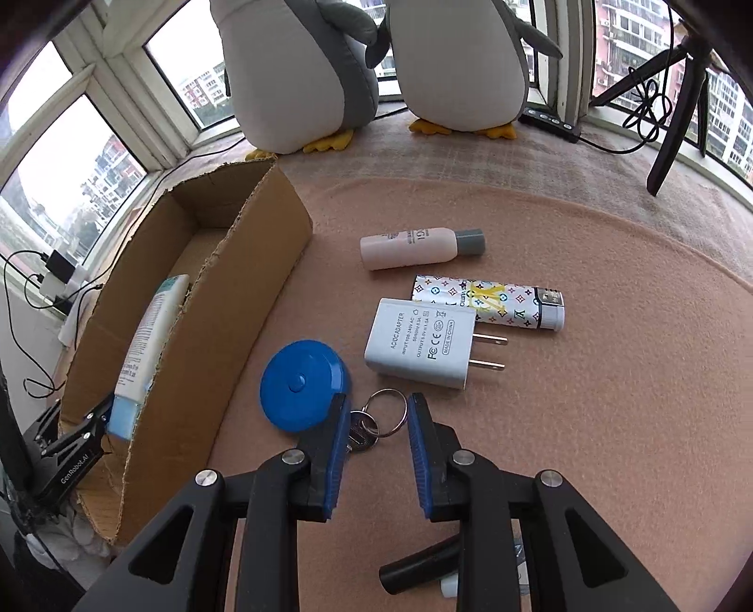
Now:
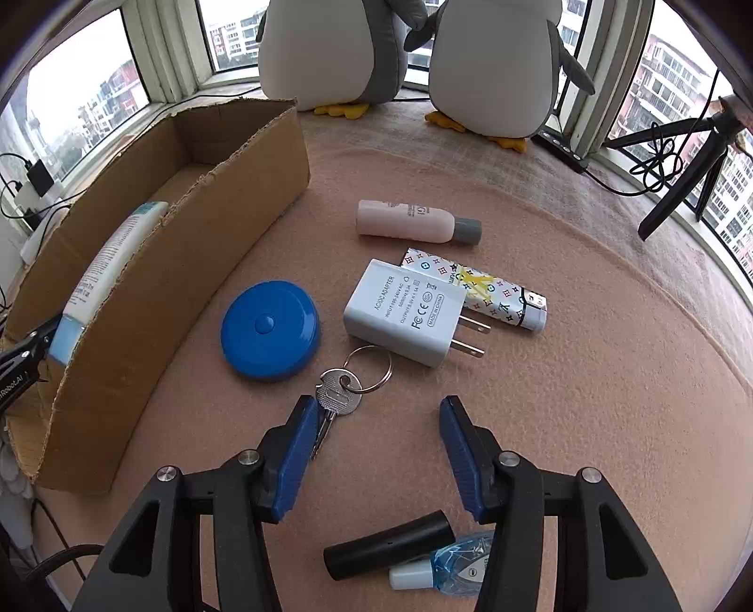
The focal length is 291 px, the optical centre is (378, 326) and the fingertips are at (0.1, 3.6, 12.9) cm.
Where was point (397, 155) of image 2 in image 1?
[391, 177]
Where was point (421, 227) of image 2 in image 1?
[425, 251]
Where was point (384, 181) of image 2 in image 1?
[383, 209]
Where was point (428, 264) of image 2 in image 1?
[438, 288]
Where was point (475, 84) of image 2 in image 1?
[445, 84]
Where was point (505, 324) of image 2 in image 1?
[524, 329]
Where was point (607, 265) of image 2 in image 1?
[622, 236]
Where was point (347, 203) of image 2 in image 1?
[352, 241]
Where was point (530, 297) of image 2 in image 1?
[545, 296]
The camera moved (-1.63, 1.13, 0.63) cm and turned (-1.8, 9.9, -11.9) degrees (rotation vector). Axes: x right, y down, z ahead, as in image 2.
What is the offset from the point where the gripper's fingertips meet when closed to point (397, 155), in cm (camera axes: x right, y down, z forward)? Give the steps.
In image 1: (391, 177)
Lens distortion: significant, but it mostly cancels in the depth
Without the rotation = (391, 177) rotated by (1.8, -9.9, 11.9) degrees = (373, 166)
Parallax in x = 373 - 397 = -24 px
Pixels from centre = 373 - 378 = -5 px
Depth = (focal length * move right - pixels from centre * move ahead) / parallax = (291 * (-1.63) - (-5) * 0.63) / (-24) = (-474.33 - (-3.15)) / (-24) = -471.18 / (-24) = 19.6 cm
Right of the camera: about 1.5 cm
Down from the camera: about -13.2 cm
From the fingertips = (right, down, depth) - fingertips = (1.5, -13.2, 19.6) - (0.1, 3.6, 12.9) = (1.4, -16.8, 6.7) cm
Is that point where the fingertips would close? no
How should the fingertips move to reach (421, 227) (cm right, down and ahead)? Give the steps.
In image 1: (425, 251)
Lens distortion: small
Without the rotation = (425, 251) rotated by (1.8, -9.9, 11.9) degrees = (390, 249)
Parallax in x = 390 - 421 = -31 px
Pixels from centre = 390 - 378 = 12 px
Depth = (focal length * move right - pixels from centre * move ahead) / parallax = (291 * (-1.63) - 12 * 0.63) / (-31) = (-474.33 - 7.56) / (-31) = -481.89 / (-31) = 15.5 cm
Right of the camera: about 2.4 cm
Down from the camera: about -5.6 cm
From the fingertips = (right, down, depth) - fingertips = (2.4, -5.6, 15.5) - (0.1, 3.6, 12.9) = (2.3, -9.2, 2.6) cm
Is that point where the fingertips would close? no
